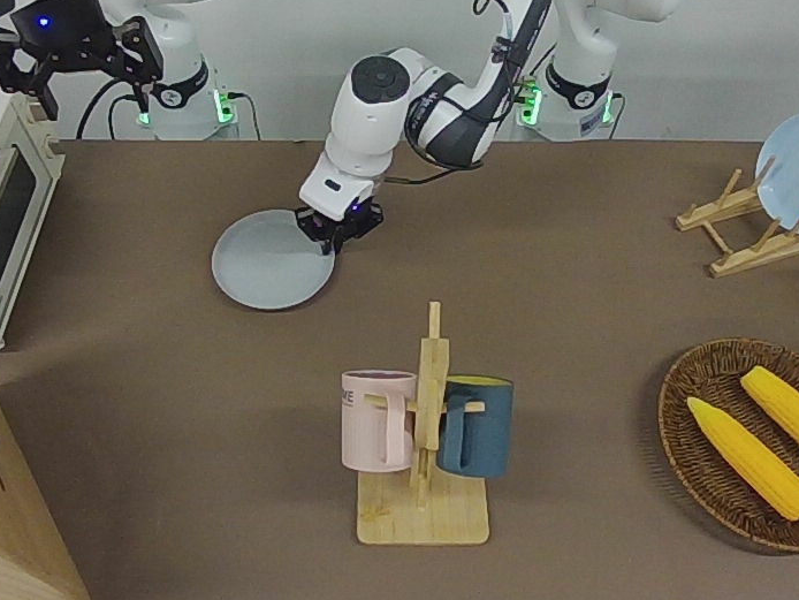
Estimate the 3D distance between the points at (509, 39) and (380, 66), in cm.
16.1
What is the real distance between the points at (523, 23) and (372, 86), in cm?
20.0
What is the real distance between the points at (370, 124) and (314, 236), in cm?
26.9
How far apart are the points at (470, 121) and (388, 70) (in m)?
0.120
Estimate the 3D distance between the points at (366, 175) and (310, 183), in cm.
7.3
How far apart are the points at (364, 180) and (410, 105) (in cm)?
11.1
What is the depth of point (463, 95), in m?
0.874
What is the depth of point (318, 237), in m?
1.051
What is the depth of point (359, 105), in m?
0.814
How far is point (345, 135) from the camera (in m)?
0.851
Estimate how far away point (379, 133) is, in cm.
83.7
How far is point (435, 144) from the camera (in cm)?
88.5
